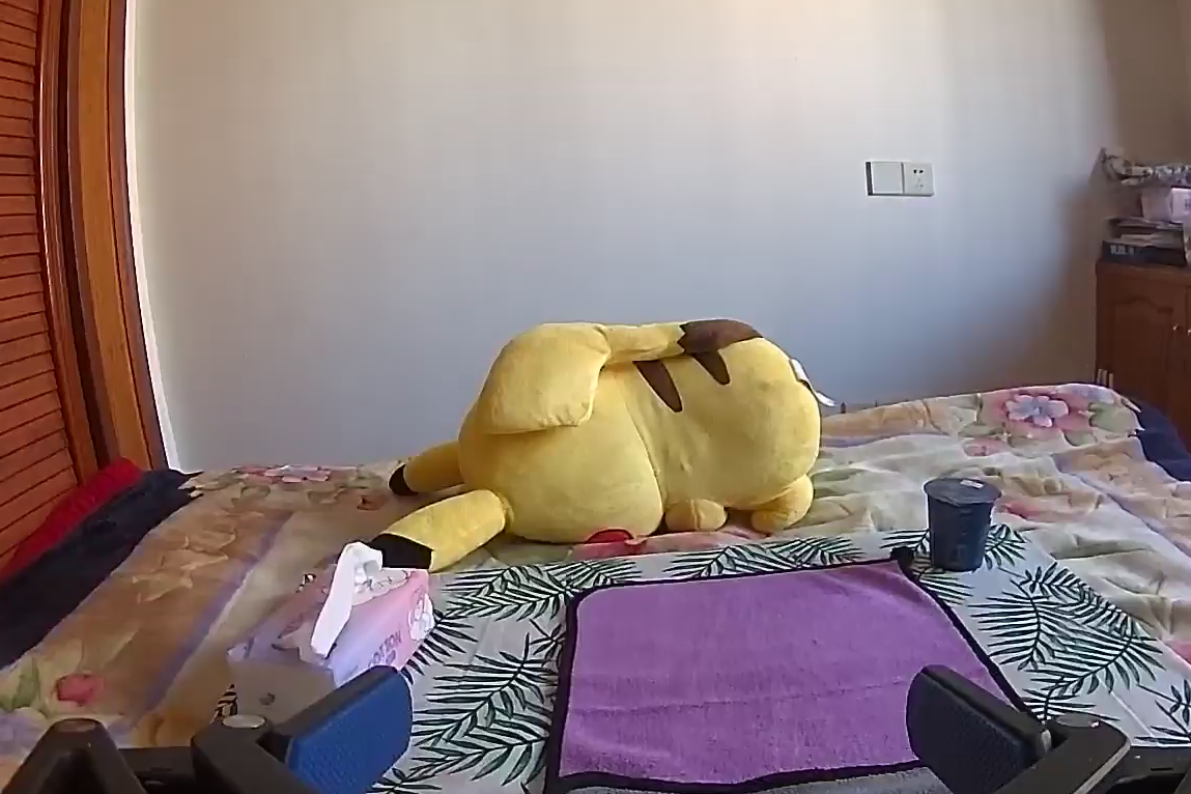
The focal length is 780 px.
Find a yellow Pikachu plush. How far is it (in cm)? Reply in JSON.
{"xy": [646, 438], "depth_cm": 78.6}
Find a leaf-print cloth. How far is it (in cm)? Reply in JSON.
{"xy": [492, 689], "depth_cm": 49.9}
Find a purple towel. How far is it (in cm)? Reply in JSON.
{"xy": [767, 671], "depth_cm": 49.4}
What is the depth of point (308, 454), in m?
1.792
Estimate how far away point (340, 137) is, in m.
1.553
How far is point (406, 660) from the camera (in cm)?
52.8
